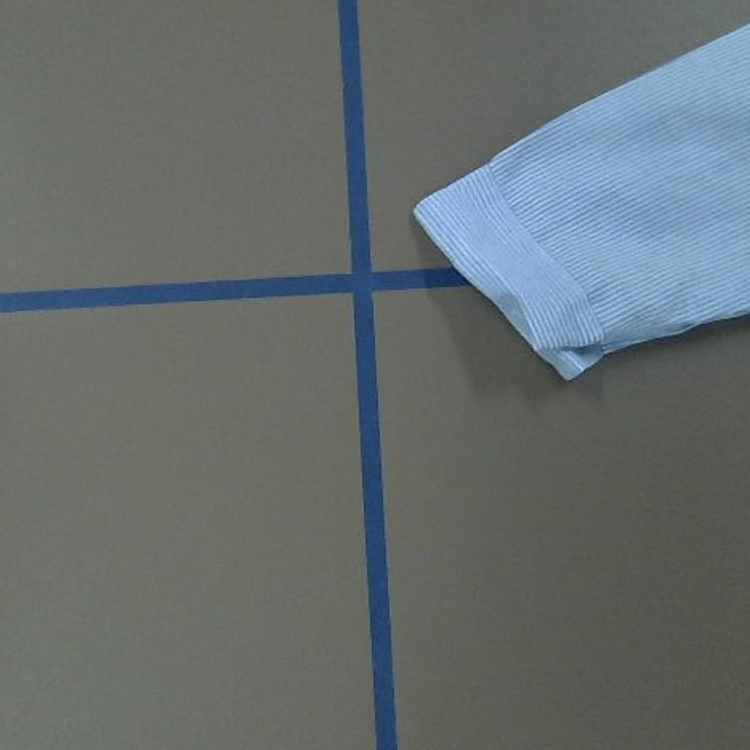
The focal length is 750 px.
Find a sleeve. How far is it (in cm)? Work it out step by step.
Location: (633, 223)
Opposite edges: (597, 98), (707, 320)
Apparent span = sqrt((707 - 597)^2 + (320 - 98)^2) = 248 px
True span: about 12.4 cm
Distance = focal length * true span / apparent span = 750 * 12.4 / 248 = 37.5 cm
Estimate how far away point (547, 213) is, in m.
0.374
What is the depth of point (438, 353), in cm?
37.3
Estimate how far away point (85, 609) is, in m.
0.372
